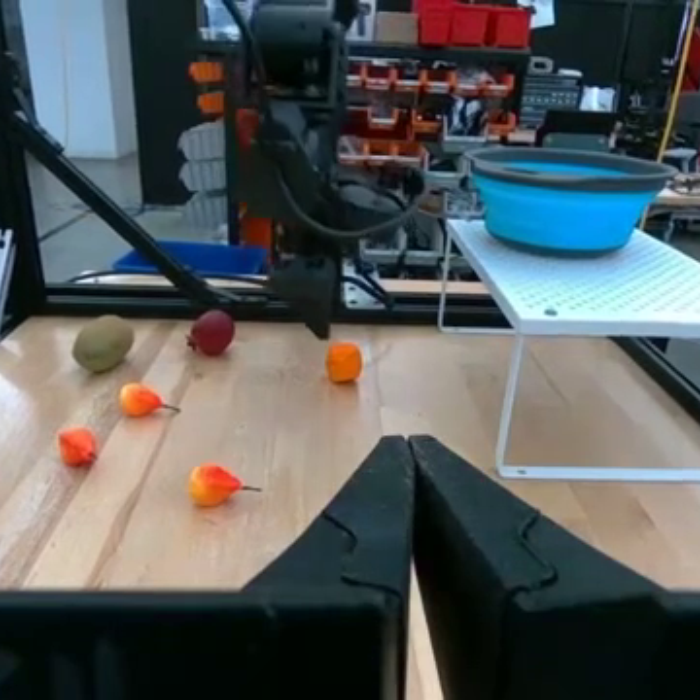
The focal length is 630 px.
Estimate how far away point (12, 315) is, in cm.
75.0
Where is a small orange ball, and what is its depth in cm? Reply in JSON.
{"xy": [343, 352], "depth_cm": 63.1}
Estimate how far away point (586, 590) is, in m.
0.057
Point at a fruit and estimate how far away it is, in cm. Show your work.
Position in the image: (104, 337)
Endpoints: (86, 368), (118, 320)
Apparent size = √((118 − 86)² + (368 − 320)²) = 58 px
Physical size ≈ 6.1 cm
Distance = focal length × physical size / apparent size = 630 × 6.1 / 58 = 66.3 cm
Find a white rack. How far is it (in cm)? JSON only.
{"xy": [640, 292], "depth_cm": 50.1}
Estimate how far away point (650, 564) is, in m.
0.413
